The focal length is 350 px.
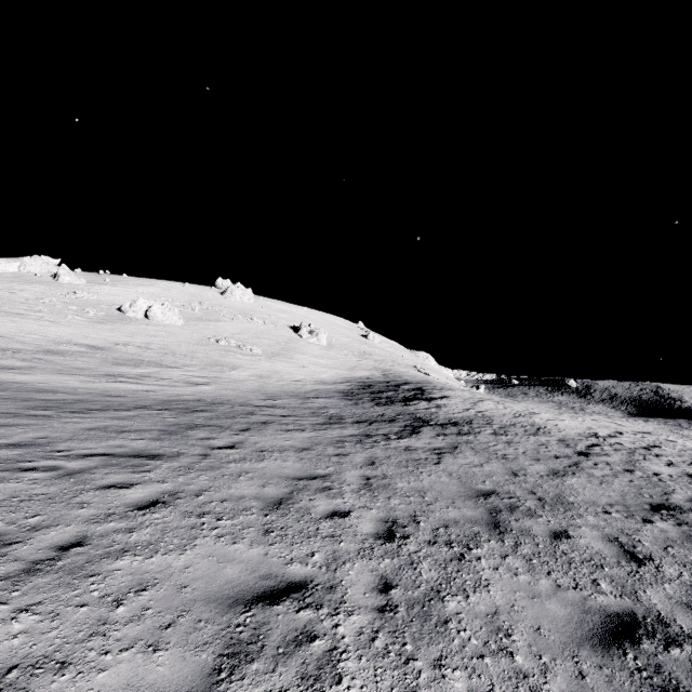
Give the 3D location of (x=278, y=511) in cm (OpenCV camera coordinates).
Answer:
(-121, 298, 622)

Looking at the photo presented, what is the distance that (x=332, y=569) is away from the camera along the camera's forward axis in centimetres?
473

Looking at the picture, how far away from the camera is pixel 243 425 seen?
13117 mm

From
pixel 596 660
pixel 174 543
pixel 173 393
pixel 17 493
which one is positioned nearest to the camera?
pixel 596 660

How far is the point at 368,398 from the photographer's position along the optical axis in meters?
26.1

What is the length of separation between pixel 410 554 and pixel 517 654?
1917 mm

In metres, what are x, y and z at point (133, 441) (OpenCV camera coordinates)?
(-5.74, 2.59, 9.35)

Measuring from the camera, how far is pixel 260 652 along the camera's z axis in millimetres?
3283

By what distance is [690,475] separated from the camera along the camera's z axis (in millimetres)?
11367

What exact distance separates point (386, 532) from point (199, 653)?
3.47 meters

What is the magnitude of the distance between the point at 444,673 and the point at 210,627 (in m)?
2.34

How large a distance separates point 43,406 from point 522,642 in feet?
50.1

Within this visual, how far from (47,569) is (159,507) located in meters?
1.85

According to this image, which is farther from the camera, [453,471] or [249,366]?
[249,366]

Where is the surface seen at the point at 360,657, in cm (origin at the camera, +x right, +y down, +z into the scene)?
(14, 304, 337)

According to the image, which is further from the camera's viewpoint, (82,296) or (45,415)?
(82,296)

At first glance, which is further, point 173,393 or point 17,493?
point 173,393

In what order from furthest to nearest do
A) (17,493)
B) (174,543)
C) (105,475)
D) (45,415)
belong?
(45,415), (105,475), (17,493), (174,543)

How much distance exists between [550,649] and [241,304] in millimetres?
70645

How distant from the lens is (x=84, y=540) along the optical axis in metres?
4.68

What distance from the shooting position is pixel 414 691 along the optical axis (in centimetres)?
309

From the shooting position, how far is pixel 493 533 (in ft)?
20.5

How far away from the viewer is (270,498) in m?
6.74
